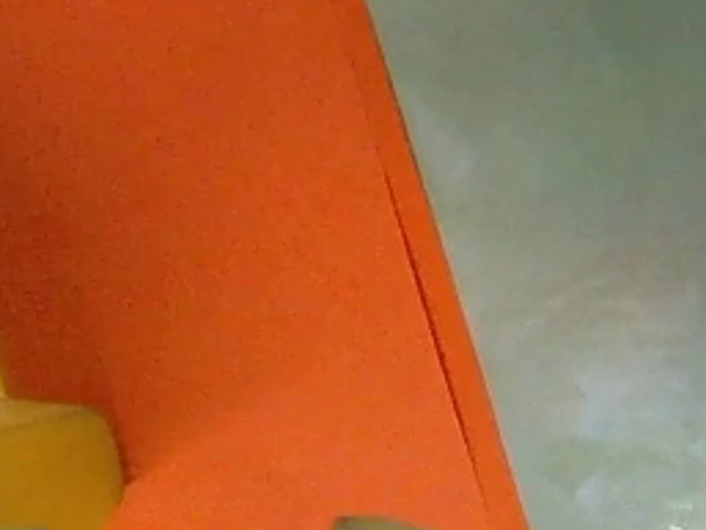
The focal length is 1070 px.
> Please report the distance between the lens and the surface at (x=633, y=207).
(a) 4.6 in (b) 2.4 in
a
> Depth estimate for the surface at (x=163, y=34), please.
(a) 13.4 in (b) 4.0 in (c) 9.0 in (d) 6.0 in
d
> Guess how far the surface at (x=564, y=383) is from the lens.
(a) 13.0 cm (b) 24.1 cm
a
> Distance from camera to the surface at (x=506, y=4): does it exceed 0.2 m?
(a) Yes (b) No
b
